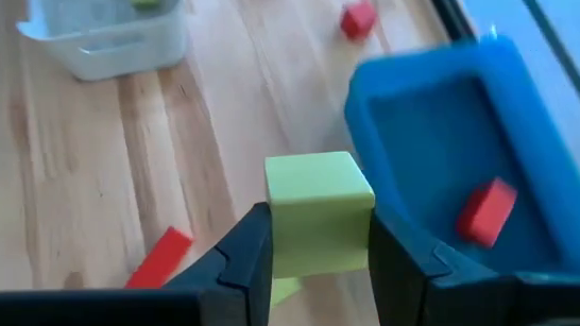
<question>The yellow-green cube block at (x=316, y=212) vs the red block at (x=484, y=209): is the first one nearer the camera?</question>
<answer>yes</answer>
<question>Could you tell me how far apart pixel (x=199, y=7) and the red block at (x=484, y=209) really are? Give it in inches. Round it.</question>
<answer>Best guess: 15in.</answer>
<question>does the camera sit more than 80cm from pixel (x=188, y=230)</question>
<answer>no</answer>
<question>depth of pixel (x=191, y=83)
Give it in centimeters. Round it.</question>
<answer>The camera is 38cm from pixel (x=191, y=83).</answer>
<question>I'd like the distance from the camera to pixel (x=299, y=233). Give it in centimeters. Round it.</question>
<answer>10cm.</answer>
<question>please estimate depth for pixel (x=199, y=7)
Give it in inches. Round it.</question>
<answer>16in.</answer>
